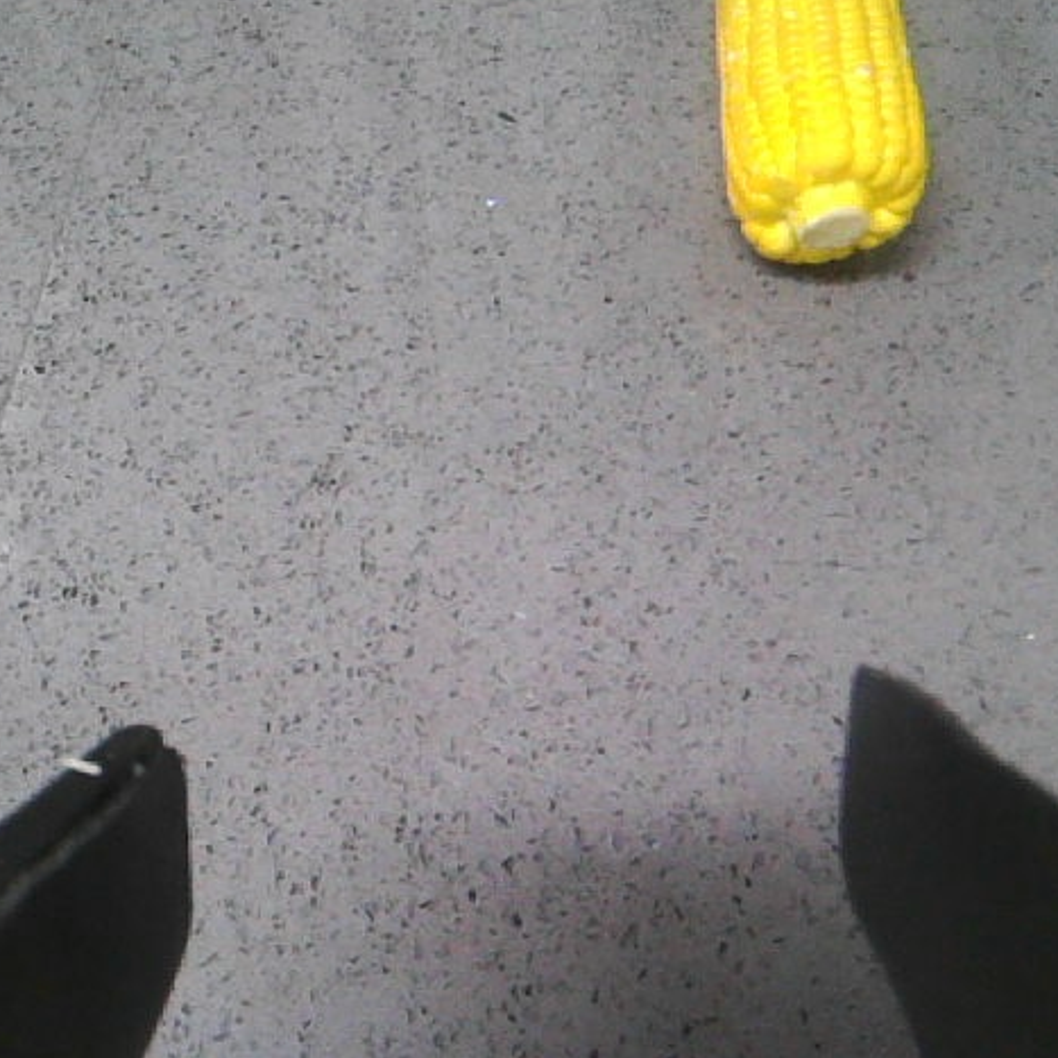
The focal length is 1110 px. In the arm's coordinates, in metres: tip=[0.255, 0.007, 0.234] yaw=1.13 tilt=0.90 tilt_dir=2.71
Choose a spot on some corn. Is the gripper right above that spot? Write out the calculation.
Corn: at (828, 157)
Spot straight below the gripper: (542, 978)
Gap right in the picture ≈ 0.076 m
Gap up in the picture ≈ 0.179 m
Picture right, in the arm's axes = (cos(yaw), sin(yaw)) = (cos(1.13), sin(1.13)) = (0.427, 0.904)
Picture up, in the arm's axes = (-sin(yaw), cos(yaw)) = (-0.904, 0.427)
Move = gap right × picture right + gap up × picture up = 0.076 × (0.427, 0.904) + 0.179 × (-0.904, 0.427) = (-0.129, 0.145) m
New position = tip + move = (0.255, 0.007) + (-0.129, 0.145) = (0.126, 0.152) m
Length of the move = √((-0.129)² + 0.145²) = 0.194 m
Lined up (within 0.02 m)? 0.194 ≥ 0.02, so no
